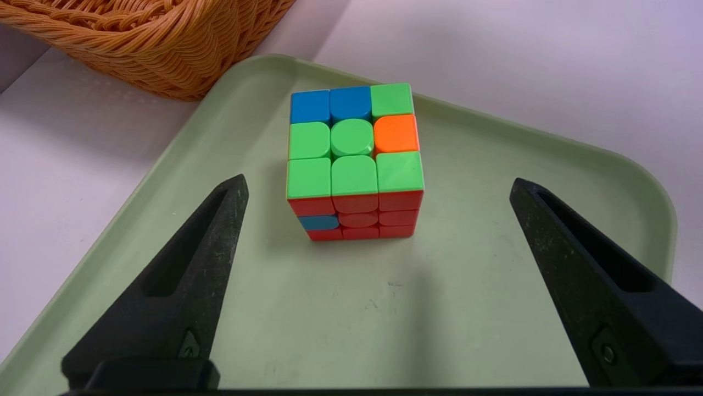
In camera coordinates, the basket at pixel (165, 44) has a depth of 15.2 cm.
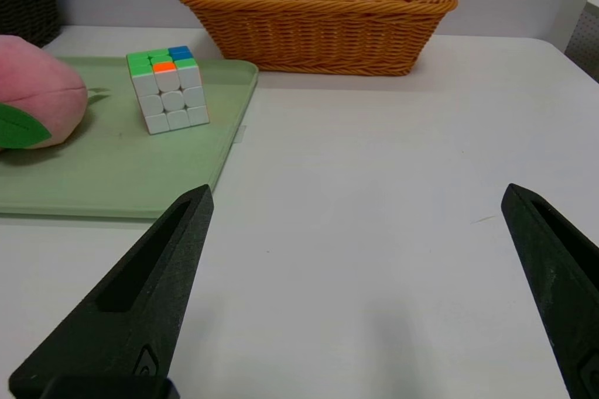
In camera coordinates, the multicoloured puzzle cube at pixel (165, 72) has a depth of 31.0 cm.
